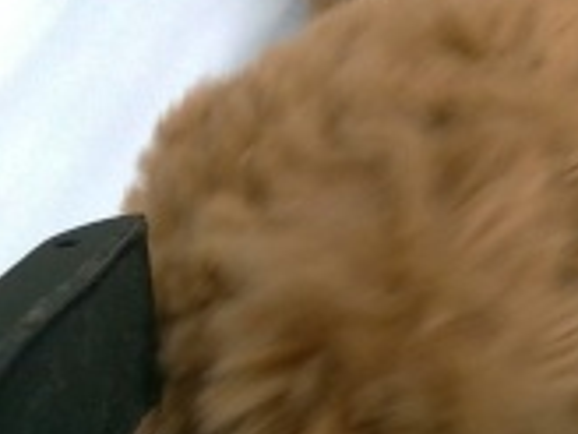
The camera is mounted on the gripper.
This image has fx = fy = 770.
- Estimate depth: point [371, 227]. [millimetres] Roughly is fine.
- 85 mm
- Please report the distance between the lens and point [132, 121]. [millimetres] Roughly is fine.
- 246 mm
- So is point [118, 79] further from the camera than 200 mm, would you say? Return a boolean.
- true
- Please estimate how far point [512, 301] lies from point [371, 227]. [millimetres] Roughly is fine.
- 18 mm
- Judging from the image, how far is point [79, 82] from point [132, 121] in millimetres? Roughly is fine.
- 25 mm
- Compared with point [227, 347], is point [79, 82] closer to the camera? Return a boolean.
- false
